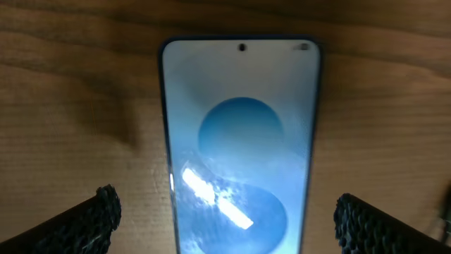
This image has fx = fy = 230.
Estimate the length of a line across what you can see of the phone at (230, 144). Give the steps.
True span: about 7.7 cm
Endpoints: (166, 144), (311, 144)
Span in the image = 311 - 166 = 145 px
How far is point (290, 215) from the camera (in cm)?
13.6
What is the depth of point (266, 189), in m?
0.13
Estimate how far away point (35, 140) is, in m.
0.12
